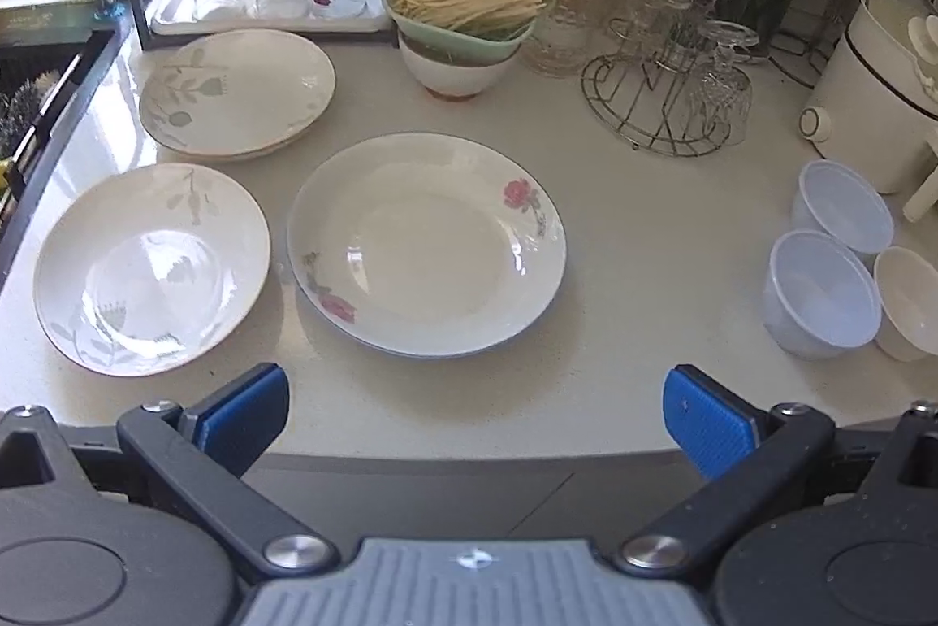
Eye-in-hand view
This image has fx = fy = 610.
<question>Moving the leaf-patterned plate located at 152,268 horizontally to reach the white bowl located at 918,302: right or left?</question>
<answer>right</answer>
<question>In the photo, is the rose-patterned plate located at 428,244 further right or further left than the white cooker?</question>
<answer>left</answer>
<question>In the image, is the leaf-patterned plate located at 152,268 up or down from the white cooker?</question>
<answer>down</answer>
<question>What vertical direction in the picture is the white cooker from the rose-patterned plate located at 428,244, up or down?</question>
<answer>up</answer>
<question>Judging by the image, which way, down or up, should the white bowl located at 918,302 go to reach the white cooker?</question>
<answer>up</answer>
